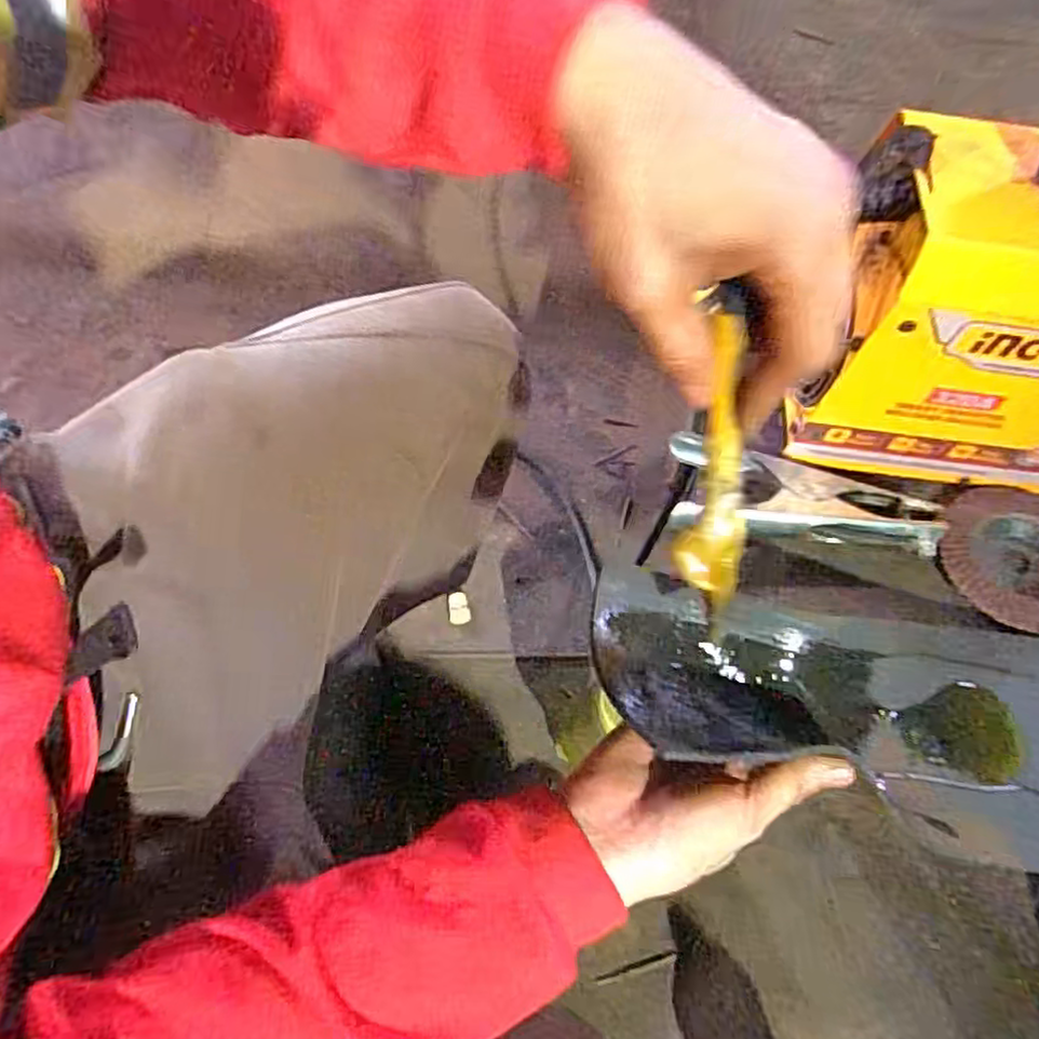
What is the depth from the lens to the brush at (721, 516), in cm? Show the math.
Edge pixels: (723, 308), (712, 641)
True size across the view ≈ 13.0 cm
Size in the image = √((723 − 712)² + (641 − 308)²) = 333 px
Focal length ≈ 720 px
Depth = focal length × true size ÷ size in the image = 720 × 13.0 ÷ 333 = 28.1 cm
